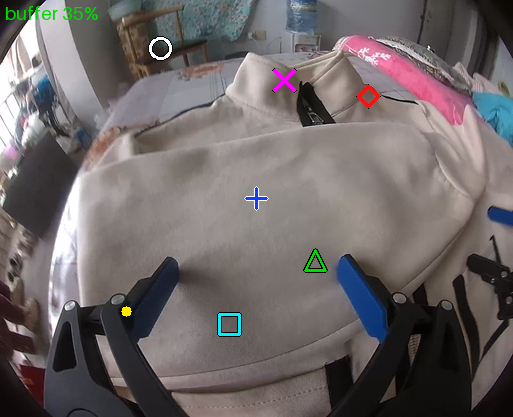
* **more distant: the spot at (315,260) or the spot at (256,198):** the spot at (256,198)
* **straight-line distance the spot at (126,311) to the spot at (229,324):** 5.2cm
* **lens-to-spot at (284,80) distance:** 17.8cm
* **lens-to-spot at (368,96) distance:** 19.9cm
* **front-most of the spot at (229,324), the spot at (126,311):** the spot at (126,311)
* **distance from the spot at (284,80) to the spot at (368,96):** 11.8cm
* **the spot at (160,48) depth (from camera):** 93.6cm
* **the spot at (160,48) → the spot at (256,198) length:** 153.7cm
